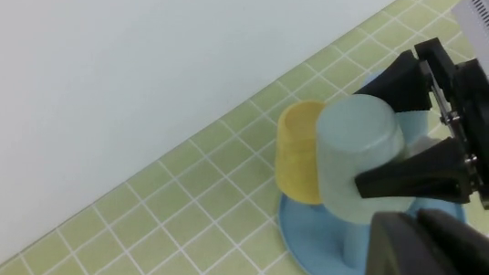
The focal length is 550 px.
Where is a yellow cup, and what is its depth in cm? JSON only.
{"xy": [298, 150], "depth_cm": 49.1}
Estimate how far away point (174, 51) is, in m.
0.562
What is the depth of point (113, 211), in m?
0.626
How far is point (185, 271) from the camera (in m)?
0.559
